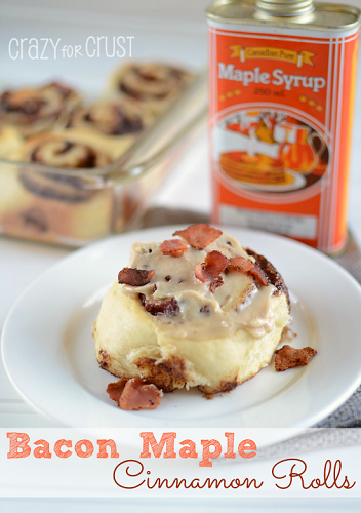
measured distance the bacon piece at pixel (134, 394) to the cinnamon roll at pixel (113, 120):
25.4 cm
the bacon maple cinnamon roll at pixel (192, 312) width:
8.6 cm
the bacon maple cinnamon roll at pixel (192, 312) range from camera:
39.2 cm
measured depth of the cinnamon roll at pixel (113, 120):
59.4 cm
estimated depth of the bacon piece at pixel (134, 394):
38.7 cm
